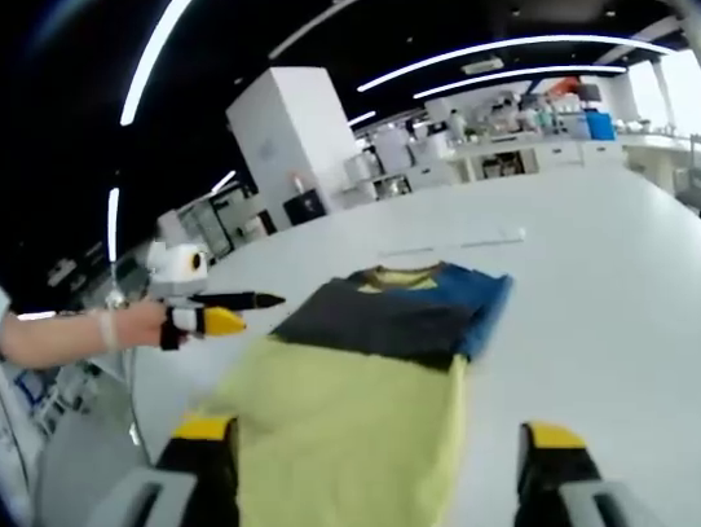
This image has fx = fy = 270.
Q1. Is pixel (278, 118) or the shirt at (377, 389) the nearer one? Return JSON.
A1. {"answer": "shirt at (377, 389)"}

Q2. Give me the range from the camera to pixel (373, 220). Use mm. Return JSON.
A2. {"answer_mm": 891}

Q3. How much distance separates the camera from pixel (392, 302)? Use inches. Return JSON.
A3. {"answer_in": 14.6}

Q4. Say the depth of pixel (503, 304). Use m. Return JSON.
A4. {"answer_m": 0.276}

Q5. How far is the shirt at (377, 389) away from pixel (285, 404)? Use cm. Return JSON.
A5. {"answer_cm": 11.0}

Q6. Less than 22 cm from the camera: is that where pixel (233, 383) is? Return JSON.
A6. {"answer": false}

